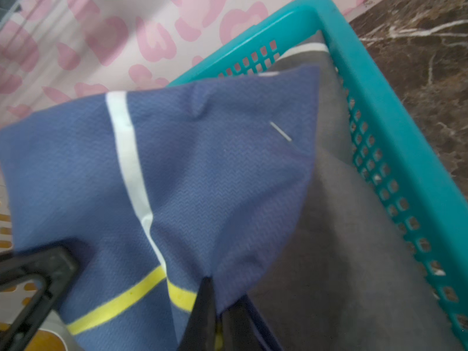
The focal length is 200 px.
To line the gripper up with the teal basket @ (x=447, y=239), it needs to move 10.5 cm right.
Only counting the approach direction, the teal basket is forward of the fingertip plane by 0.6 cm.
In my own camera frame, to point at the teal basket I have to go up.
